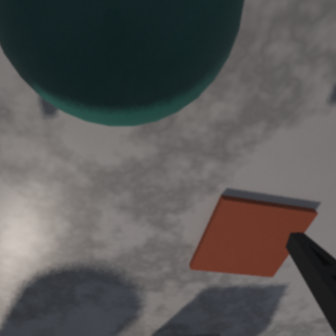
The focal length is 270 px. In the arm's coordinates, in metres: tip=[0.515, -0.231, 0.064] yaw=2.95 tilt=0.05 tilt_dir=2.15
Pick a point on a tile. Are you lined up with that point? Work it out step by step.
Tile: pixel (249, 236)
Spot straight below the gripper: (139, 182)
Error right in the image ≈ 0.059 m
Error up in the image ≈ -0.035 m
Image right, in the arm's axes = (cos(yaw), sin(yaw)) = (cos(2.95), sin(2.95)) = (-0.982, 0.190)
Image up, in the arm's axes = (-sin(yaw), cos(yaw)) = (-0.190, -0.982)
Move = error right × image right + error up × image up = 0.059 × (-0.982, 0.190) + (-0.035) × (-0.190, -0.982) = (-0.051, 0.046) m
Goal = tip + move = (0.515, -0.231) + (-0.051, 0.046) = (0.464, -0.185) m
Length of the move = √((-0.051)² + 0.046²) = 0.069 m
Lined up (within 0.02 m)? 0.069 ≥ 0.02, so no
